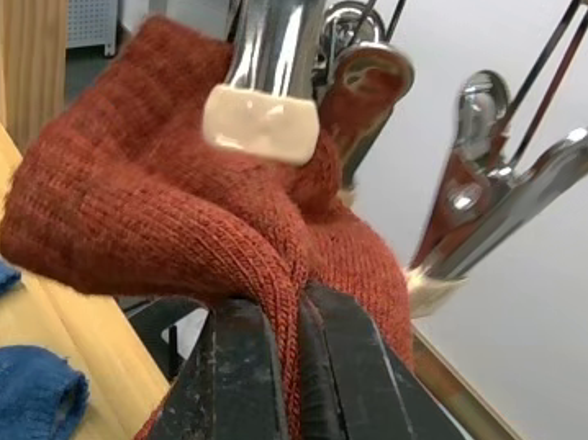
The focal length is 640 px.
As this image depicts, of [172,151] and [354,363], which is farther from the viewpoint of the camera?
[172,151]

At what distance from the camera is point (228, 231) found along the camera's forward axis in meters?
0.098

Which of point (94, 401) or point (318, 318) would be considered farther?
point (94, 401)

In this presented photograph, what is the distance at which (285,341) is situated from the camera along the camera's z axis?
8.8 centimetres

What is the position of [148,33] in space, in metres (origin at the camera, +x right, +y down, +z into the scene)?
(-0.028, -0.035, 0.119)

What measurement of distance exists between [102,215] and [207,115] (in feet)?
0.082

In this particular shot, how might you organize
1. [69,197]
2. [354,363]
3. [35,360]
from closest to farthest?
[354,363] → [69,197] → [35,360]

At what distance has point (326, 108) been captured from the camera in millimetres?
123

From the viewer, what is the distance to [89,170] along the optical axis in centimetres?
10.6

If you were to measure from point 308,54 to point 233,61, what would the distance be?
0.014 m

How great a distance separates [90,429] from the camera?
0.294 m

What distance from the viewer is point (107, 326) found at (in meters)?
0.341

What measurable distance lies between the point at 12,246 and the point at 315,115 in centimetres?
5.8

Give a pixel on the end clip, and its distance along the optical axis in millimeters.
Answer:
(272, 2), 115 millimeters

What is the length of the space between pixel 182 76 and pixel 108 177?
0.082ft

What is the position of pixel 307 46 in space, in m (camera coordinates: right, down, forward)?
(0.002, -0.032, 0.118)

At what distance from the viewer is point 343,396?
71mm

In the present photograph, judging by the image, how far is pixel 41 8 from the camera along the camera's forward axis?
1.358ft
